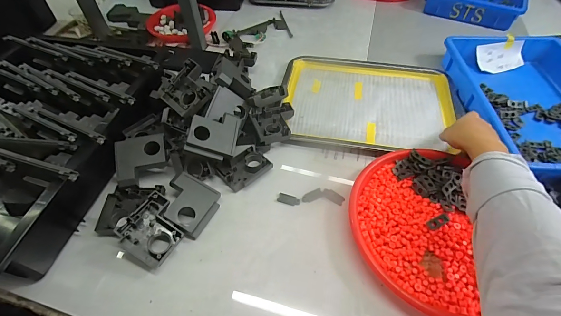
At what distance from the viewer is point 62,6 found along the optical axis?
0.840 meters

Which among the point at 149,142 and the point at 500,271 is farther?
the point at 149,142

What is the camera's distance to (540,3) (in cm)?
87.9

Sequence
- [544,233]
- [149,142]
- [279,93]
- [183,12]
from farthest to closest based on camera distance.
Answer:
[183,12] → [279,93] → [149,142] → [544,233]

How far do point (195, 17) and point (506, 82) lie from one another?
0.736 meters

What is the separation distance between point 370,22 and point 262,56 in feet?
1.142

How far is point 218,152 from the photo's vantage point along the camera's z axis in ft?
1.471

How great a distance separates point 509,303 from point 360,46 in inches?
25.53

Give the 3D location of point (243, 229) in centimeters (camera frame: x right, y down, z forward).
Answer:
(-5.6, 10.7, 43.3)

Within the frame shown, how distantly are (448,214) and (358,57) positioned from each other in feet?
1.446

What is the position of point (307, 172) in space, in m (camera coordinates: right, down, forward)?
(0.046, 0.025, 0.486)

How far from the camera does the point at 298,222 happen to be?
433mm

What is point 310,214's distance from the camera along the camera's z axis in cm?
44.1

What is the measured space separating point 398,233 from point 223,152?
284 millimetres

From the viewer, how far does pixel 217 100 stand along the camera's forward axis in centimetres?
49.8

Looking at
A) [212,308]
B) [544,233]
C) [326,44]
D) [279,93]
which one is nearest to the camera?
[544,233]

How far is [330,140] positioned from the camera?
0.522 meters

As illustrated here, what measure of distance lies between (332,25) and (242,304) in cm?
72.8

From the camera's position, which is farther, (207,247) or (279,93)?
(279,93)

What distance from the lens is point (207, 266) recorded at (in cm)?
40.0

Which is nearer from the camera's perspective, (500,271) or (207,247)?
(500,271)

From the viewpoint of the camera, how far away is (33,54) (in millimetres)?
565

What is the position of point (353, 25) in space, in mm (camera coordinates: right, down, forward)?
(202, -368, 802)
